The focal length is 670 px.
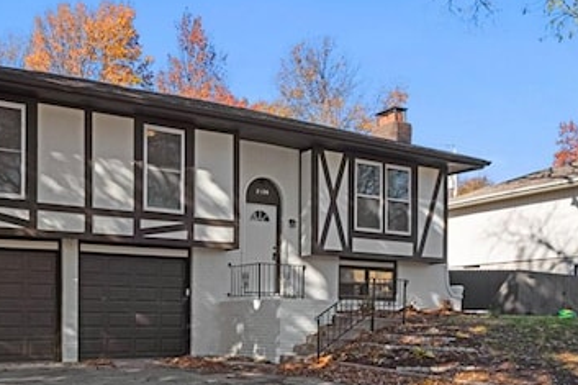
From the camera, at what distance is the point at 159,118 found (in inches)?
530

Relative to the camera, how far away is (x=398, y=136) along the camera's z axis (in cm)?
1942

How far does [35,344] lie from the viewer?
11793 millimetres

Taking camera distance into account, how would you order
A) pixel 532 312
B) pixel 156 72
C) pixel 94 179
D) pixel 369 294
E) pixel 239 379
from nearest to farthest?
pixel 239 379, pixel 94 179, pixel 369 294, pixel 532 312, pixel 156 72

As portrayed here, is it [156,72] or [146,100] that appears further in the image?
[156,72]

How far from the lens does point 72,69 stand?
2852 cm

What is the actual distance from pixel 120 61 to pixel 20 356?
64.2 ft

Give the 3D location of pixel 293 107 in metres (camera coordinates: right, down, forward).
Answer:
(0.18, -4.06, 32.46)

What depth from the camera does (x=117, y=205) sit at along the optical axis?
12.7 meters

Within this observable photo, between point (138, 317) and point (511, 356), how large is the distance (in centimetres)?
691

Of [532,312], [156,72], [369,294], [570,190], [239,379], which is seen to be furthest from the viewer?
[156,72]

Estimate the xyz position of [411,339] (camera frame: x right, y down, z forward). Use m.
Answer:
(2.14, 2.60, 12.00)

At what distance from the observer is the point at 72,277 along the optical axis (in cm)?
1229

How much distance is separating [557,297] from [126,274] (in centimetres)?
1395

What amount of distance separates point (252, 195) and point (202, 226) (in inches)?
79.0

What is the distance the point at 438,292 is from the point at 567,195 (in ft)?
31.1

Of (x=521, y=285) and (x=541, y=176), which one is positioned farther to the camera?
(x=541, y=176)

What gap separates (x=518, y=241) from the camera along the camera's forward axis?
87.5 ft

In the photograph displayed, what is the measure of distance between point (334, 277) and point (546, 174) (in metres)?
14.0

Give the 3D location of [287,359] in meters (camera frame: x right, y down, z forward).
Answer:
(-0.04, 3.20, 12.75)

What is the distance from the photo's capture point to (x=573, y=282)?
2172cm

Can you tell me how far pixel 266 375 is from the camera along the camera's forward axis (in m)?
10.8
